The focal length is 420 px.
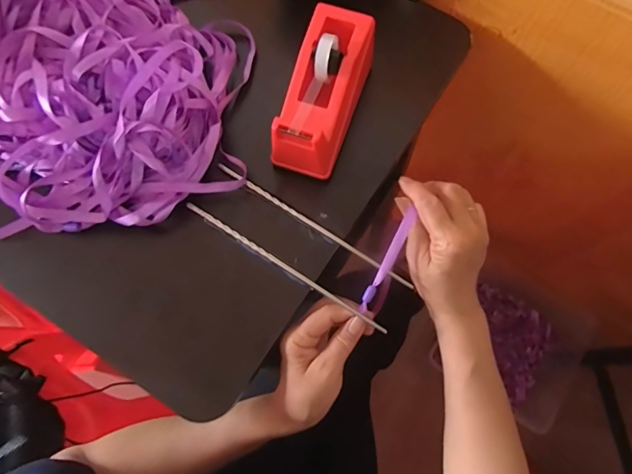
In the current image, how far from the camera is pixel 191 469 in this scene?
40.9 centimetres

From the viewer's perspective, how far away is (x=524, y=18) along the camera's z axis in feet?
1.474

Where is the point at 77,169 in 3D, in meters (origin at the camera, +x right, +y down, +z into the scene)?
(-0.213, -0.061, 0.398)

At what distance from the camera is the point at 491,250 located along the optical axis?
1.036 m

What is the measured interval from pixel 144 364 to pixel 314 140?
0.266 meters

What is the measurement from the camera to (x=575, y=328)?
0.975 metres

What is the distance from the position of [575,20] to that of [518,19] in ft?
0.190

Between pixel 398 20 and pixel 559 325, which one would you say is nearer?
pixel 398 20

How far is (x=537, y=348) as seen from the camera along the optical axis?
1058 millimetres

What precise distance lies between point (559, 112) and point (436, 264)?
1.058 feet

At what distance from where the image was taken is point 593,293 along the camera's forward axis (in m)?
0.893

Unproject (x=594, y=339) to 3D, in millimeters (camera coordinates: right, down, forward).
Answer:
(640, 235, 923)

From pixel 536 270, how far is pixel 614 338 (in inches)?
8.52

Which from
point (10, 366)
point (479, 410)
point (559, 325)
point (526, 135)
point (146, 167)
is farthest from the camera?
point (559, 325)

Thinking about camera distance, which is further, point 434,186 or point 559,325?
point 559,325

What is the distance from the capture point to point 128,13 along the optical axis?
44.9cm

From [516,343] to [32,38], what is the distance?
1.096 m

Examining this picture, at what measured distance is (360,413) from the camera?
0.653 meters

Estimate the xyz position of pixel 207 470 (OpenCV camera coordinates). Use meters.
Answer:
(-0.102, 0.222, 0.412)

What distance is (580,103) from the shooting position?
0.502m

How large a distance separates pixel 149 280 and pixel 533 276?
916mm

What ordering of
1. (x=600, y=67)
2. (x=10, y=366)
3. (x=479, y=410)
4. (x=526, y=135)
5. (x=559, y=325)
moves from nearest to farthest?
(x=479, y=410) < (x=600, y=67) < (x=526, y=135) < (x=10, y=366) < (x=559, y=325)

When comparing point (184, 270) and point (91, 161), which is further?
point (184, 270)
